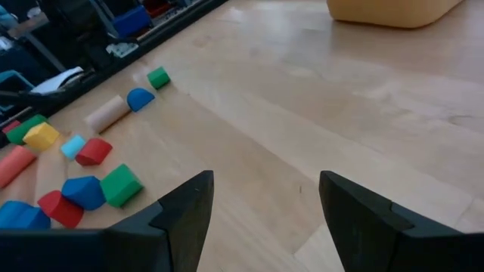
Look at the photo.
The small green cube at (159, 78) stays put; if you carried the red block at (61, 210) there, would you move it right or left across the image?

Right.

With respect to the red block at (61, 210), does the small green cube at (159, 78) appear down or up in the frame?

Up.

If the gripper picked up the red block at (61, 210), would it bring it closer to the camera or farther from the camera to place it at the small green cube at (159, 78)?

Farther.

